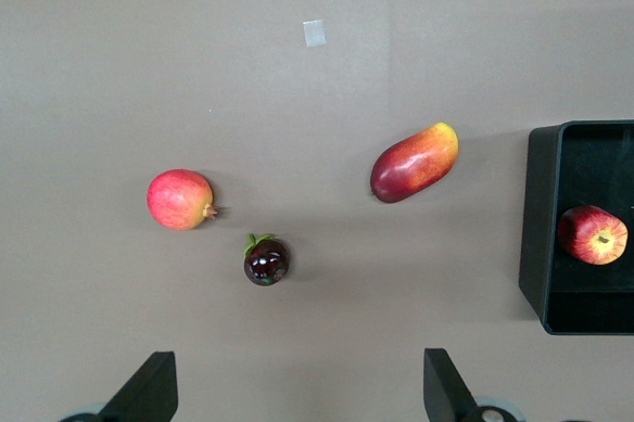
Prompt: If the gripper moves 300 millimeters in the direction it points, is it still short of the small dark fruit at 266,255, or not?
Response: yep

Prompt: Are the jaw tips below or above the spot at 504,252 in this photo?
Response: below

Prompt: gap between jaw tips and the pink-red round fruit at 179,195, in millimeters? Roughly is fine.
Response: 382 millimeters

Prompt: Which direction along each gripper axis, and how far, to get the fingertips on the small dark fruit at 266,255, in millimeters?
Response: left: 69 millimeters, down: 38 millimeters, forward: 363 millimeters

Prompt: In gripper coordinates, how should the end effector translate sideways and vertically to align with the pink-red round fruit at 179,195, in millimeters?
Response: left: 168 millimeters, up: 39 millimeters

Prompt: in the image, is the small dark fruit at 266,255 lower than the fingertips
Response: nope

